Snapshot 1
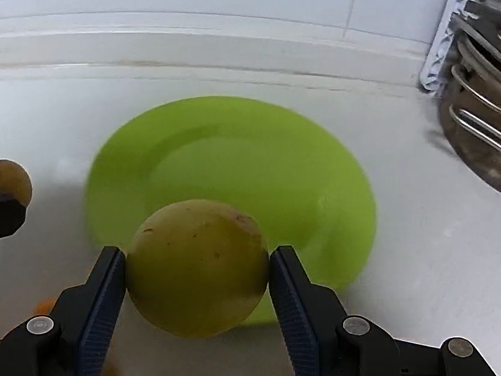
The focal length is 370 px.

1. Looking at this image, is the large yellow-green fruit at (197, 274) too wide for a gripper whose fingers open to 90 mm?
No.
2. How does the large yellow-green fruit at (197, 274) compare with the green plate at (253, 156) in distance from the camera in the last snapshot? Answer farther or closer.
Closer.
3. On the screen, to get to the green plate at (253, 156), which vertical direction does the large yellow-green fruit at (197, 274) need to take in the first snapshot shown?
Up.
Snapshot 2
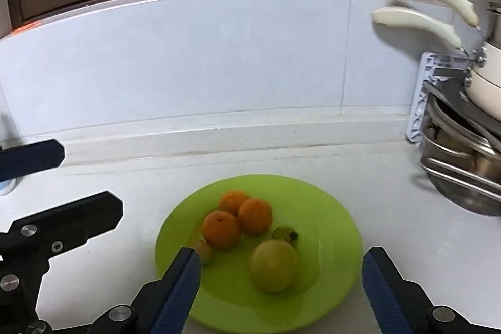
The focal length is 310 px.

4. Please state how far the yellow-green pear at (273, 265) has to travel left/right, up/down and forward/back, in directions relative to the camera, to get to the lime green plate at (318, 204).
51 mm to the right, then 43 mm up, then 104 mm forward.
